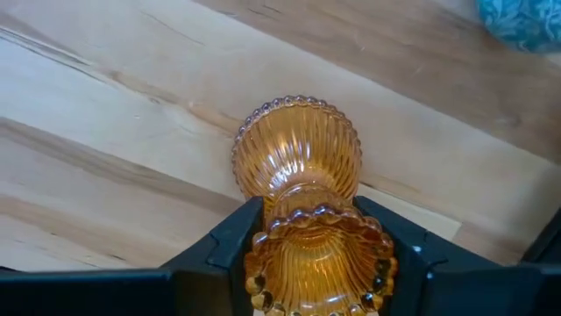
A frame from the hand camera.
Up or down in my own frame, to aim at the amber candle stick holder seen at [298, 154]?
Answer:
up
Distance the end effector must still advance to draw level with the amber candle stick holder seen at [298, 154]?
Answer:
19 millimetres
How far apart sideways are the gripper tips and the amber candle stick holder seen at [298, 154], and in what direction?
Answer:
left: 5 millimetres
